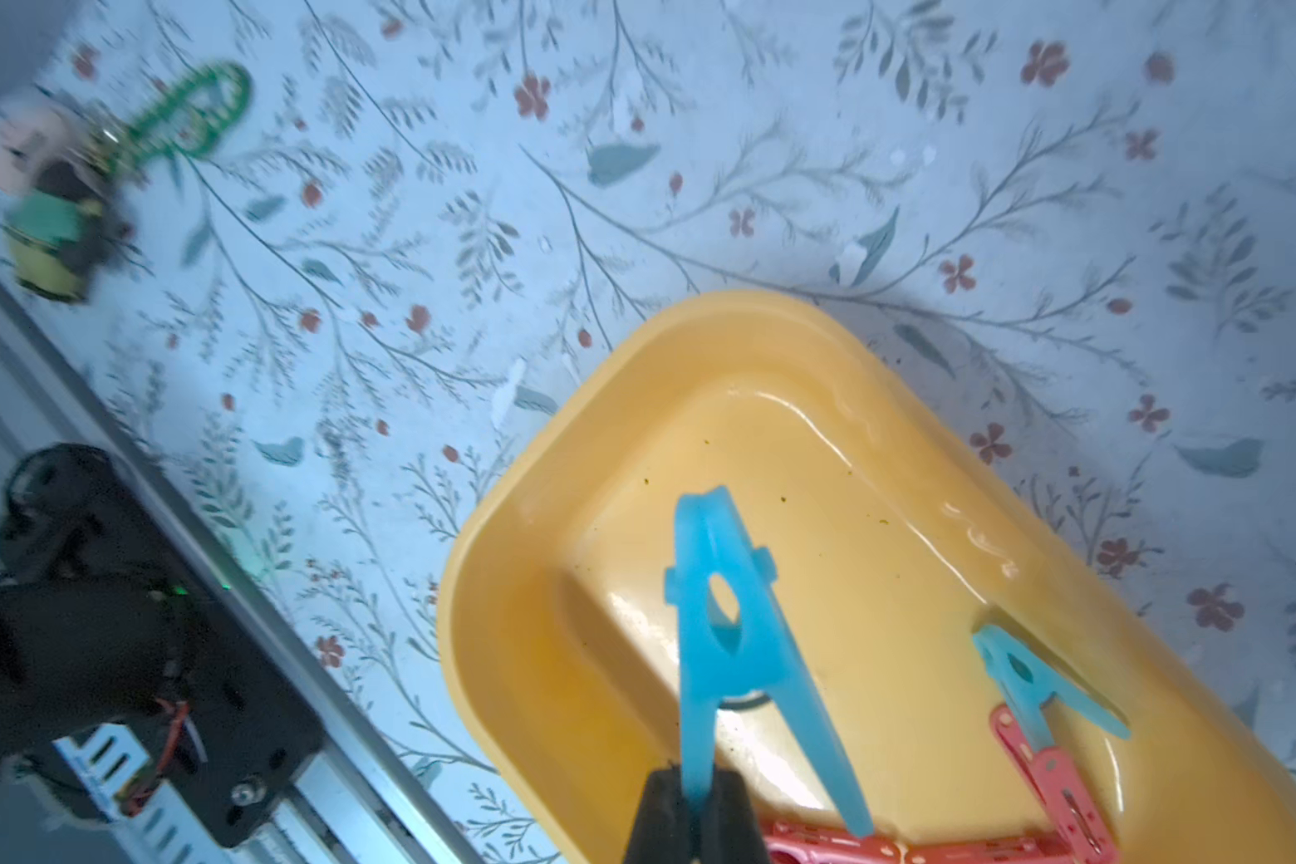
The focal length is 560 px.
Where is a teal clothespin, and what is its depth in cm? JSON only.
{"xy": [1029, 683], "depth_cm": 19.7}
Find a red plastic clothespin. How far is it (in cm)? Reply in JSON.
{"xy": [1046, 770], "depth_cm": 19.6}
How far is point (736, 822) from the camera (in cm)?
7.9
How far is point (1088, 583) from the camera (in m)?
0.147
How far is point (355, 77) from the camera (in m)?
0.262
